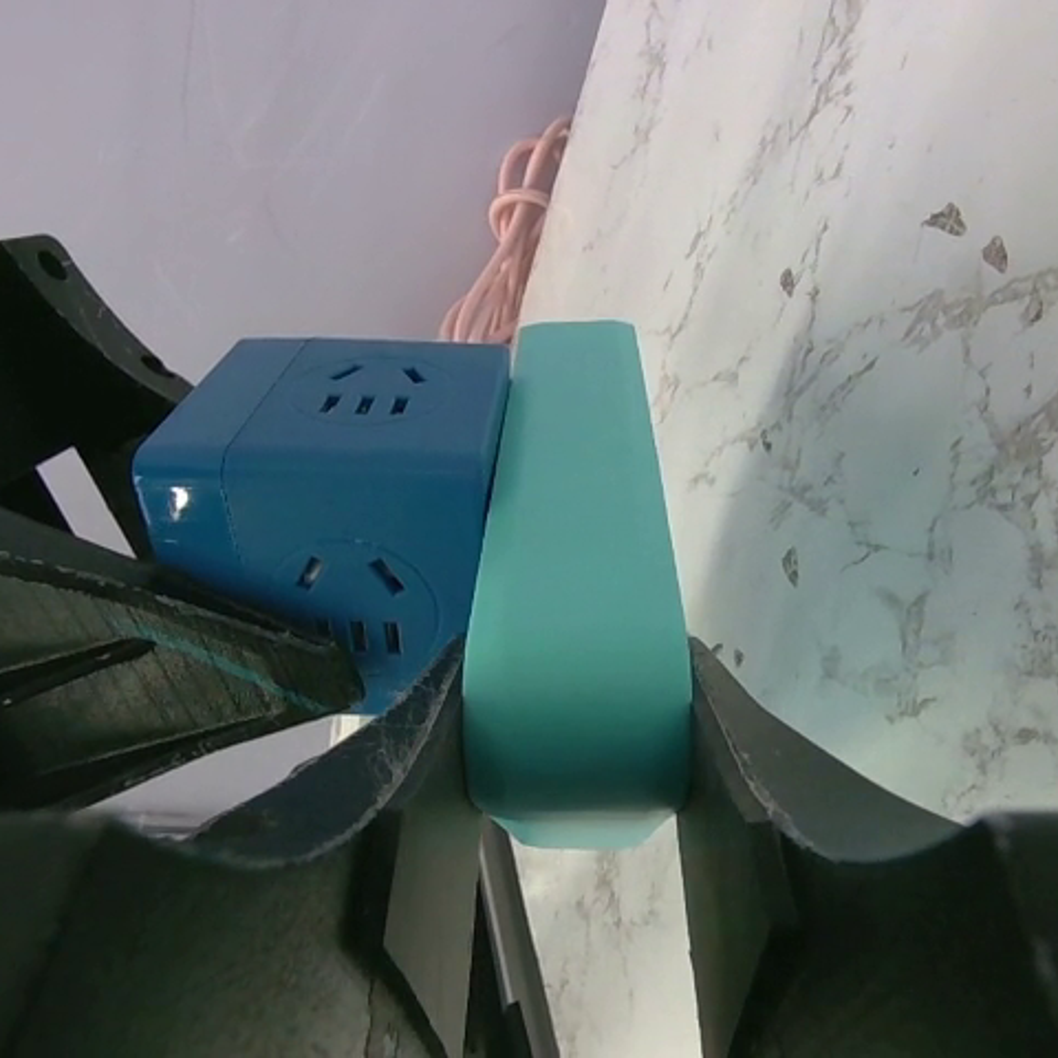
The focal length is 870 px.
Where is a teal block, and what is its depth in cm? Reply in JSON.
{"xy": [576, 644], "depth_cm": 11.5}
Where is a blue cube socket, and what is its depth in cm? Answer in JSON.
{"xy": [320, 474], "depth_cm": 14.2}
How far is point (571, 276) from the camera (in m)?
0.445
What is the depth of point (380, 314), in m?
0.567
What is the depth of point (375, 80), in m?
0.498
